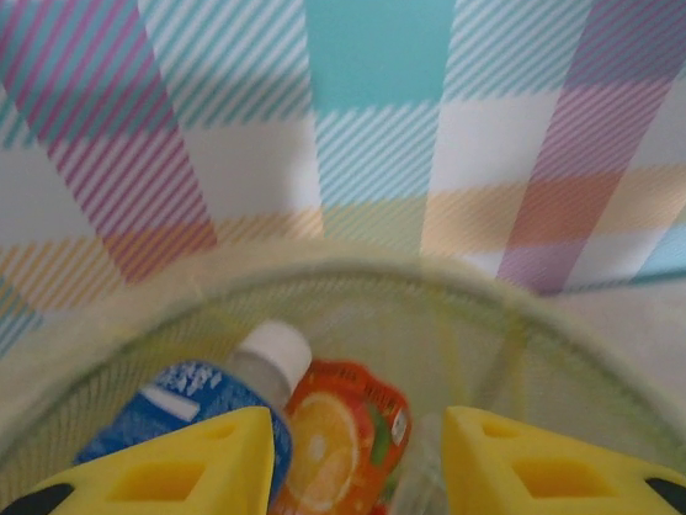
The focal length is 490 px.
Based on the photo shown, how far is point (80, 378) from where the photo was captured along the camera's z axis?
18.1cm

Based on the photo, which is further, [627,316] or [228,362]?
[627,316]

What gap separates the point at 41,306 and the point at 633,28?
510 millimetres

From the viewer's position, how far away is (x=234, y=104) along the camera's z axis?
11.99 inches

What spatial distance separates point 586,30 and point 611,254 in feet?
0.920

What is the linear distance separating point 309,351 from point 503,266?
0.324 meters

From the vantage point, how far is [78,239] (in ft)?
1.234

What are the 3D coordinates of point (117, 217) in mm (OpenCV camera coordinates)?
(-169, -30, 364)

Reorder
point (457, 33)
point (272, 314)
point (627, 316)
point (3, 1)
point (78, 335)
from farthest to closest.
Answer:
1. point (627, 316)
2. point (457, 33)
3. point (3, 1)
4. point (272, 314)
5. point (78, 335)

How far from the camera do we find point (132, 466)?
69mm

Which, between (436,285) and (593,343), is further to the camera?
(436,285)

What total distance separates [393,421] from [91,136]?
0.253 meters

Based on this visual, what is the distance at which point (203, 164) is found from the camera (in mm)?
338

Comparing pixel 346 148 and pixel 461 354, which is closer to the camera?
pixel 461 354

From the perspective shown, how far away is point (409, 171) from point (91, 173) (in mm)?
226

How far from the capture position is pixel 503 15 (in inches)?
11.16

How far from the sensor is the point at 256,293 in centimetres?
20.8

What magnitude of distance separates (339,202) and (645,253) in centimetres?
35.5

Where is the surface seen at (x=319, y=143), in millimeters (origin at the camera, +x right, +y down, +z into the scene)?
(-16, -80, 339)

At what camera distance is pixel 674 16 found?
0.300 m

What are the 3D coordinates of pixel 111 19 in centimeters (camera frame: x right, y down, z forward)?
(-12.3, -12.6, 25.4)

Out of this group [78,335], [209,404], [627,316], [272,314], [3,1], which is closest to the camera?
[209,404]

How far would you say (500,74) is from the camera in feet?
1.034
